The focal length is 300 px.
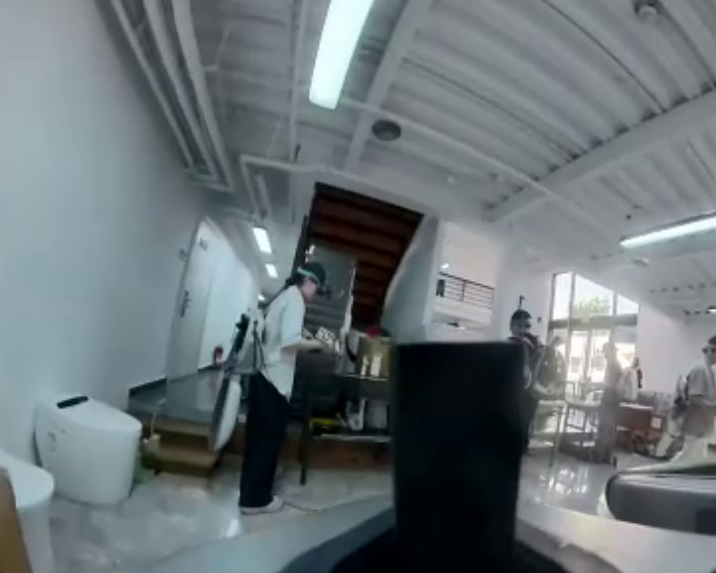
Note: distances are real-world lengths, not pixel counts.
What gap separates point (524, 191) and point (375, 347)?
6.830 feet

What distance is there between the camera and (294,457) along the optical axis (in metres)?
2.321

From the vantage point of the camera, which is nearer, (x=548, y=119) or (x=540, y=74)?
(x=540, y=74)

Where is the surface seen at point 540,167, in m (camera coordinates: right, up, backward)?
(1.500, 1.098, -2.240)

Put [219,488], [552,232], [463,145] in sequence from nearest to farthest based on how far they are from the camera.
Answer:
[219,488], [463,145], [552,232]

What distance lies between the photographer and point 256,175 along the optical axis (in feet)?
9.917

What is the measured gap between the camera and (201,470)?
178.9cm

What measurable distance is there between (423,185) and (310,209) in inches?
50.95

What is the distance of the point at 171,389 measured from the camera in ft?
10.382

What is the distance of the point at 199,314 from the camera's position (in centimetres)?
414.2

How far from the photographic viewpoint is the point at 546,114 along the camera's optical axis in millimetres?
1707

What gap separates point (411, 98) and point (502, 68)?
672 mm

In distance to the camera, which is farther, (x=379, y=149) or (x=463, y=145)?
(x=379, y=149)

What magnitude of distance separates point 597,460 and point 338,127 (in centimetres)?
485.2

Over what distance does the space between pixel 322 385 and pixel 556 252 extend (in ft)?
10.408

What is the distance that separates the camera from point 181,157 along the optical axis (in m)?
2.785

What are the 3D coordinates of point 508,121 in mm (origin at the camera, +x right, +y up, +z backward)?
(1018, 1250, -1915)

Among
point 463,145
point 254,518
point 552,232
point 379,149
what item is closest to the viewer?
point 254,518

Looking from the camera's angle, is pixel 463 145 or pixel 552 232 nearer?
pixel 463 145

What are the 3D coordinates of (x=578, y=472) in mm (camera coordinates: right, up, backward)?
(2300, -1977, -2221)

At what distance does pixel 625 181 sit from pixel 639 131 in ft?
2.362

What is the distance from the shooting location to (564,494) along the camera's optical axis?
5.772ft

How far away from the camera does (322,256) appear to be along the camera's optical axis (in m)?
2.970
